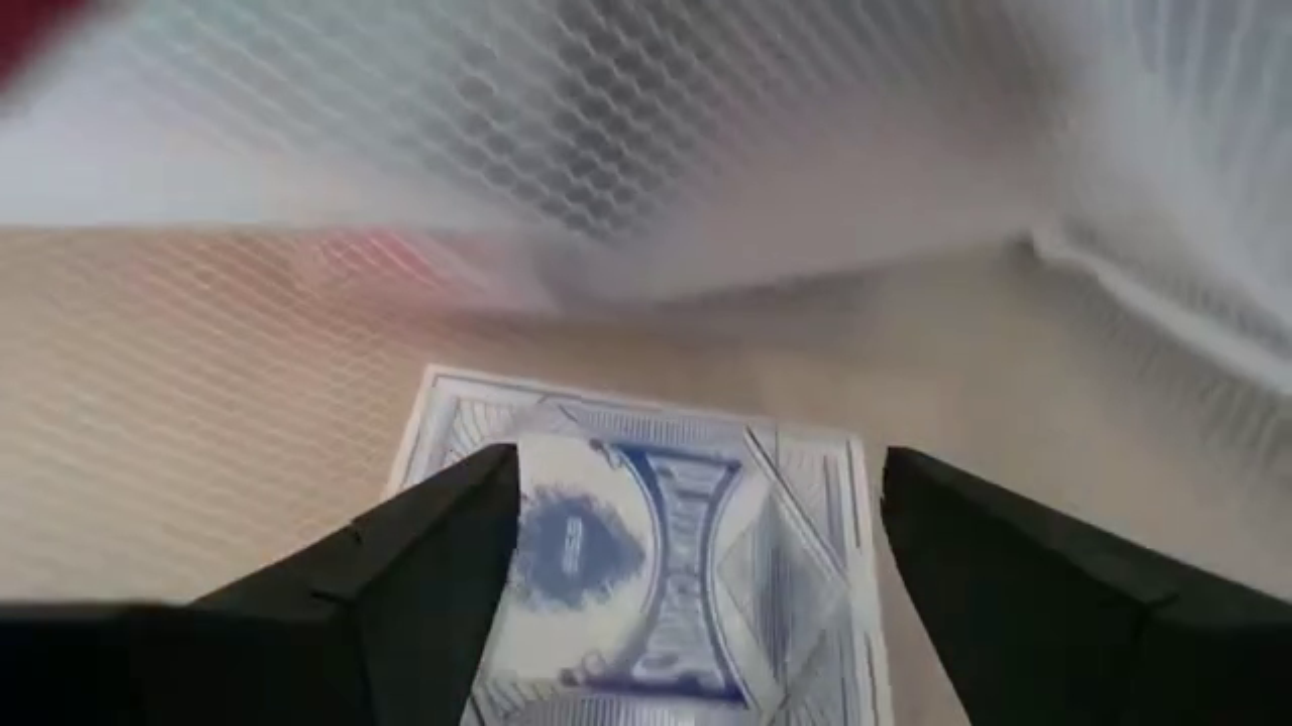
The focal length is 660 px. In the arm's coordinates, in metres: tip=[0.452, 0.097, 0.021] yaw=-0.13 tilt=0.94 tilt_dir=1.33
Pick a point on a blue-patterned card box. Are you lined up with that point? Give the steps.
Blue-patterned card box: at (689, 616)
Spot straight below the gripper: (669, 535)
Gap right in the image ≈ 0.004 m
Gap up in the image ≈ -0.016 m
Image right, in the arm's axes = (cos(yaw), sin(yaw)) = (cos(-0.13), sin(-0.13)) = (0.992, -0.130)
Image up, in the arm's axes = (-sin(yaw), cos(yaw)) = (0.130, 0.992)
Move = gap right * image right + gap up * image up = 0.004 * (0.992, -0.130) + (-0.016) * (0.130, 0.992) = (0.002, -0.016) m
Target = tip + move = (0.452, 0.097) + (0.002, -0.016) = (0.454, 0.081) m
Length of the move = sqrt(0.002^2 + (-0.016)^2) = 0.016 m
Lined up (within 0.02 m)? 0.016 < 0.02, so yes
